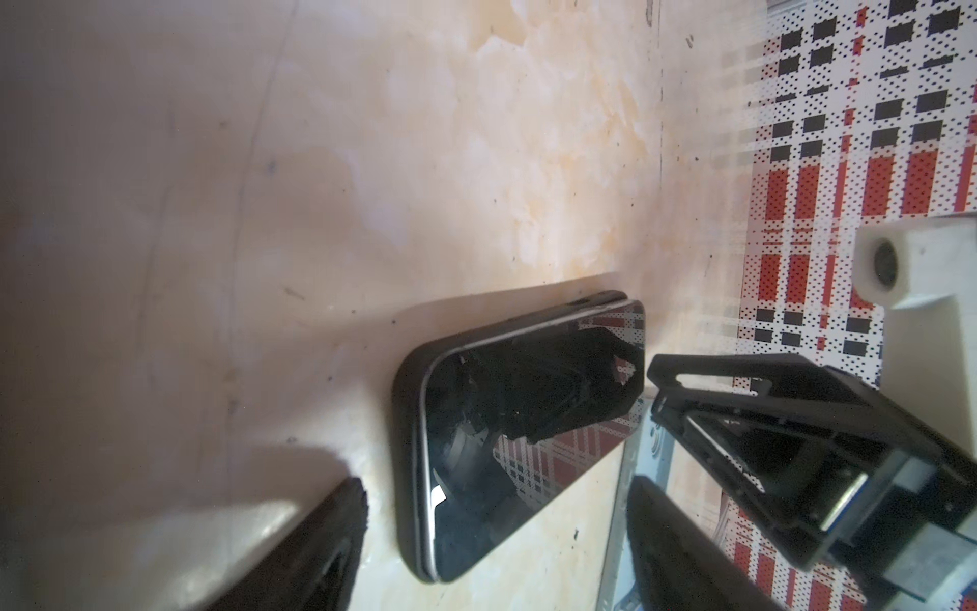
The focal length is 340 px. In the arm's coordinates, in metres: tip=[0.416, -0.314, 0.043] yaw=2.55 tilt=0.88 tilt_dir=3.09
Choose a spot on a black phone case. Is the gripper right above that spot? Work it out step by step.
Black phone case: at (407, 413)
Spot straight below the gripper: (454, 477)
Gap right in the image ~ -0.014 m
Gap up in the image ~ 0.022 m
Image right, in the arm's axes = (cos(yaw), sin(yaw)) = (cos(2.55), sin(2.55)) = (-0.830, 0.558)
Image up, in the arm's axes = (-sin(yaw), cos(yaw)) = (-0.558, -0.830)
Move = gap right * image right + gap up * image up = -0.014 * (-0.830, 0.558) + 0.022 * (-0.558, -0.830) = (-0.001, -0.026) m
Target = tip + move = (0.416, -0.314) + (-0.001, -0.026) = (0.415, -0.340) m
Length of the move = sqrt((-0.001)**2 + (-0.026)**2) = 0.026 m
Lined up (within 0.02 m)? 0.026 >= 0.02, so no
